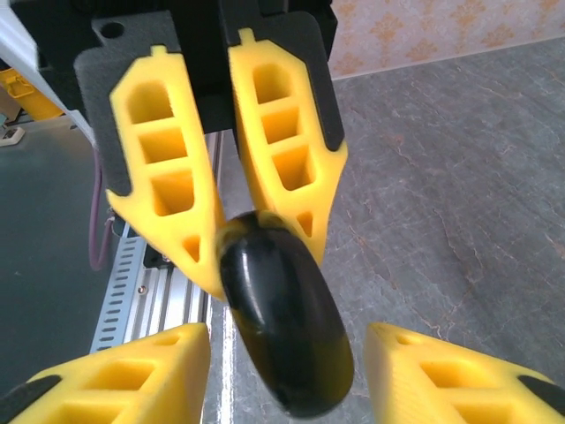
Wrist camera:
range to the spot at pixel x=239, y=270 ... 2.8 inches.
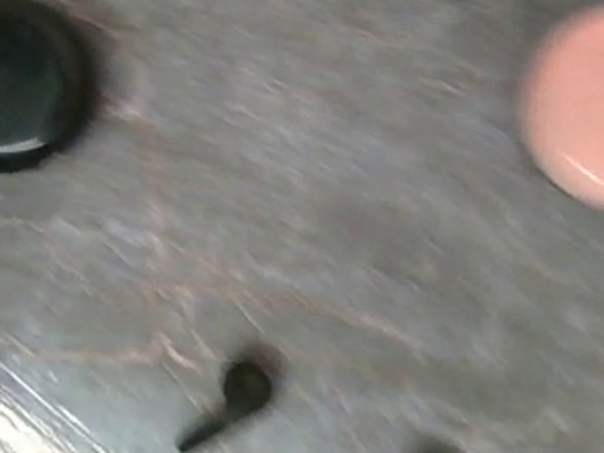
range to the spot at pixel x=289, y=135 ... 8.6 inches.
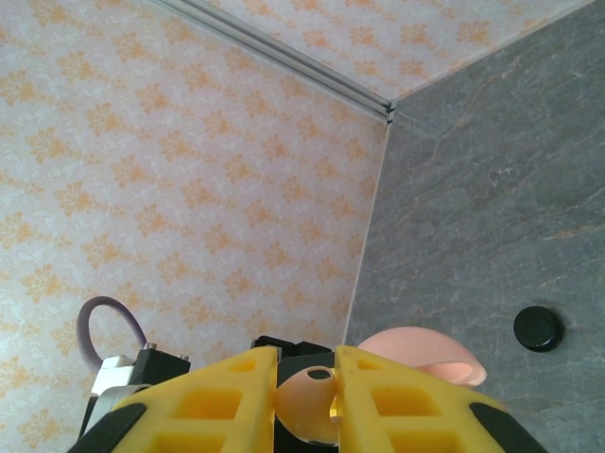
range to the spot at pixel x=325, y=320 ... 31.7 inches.
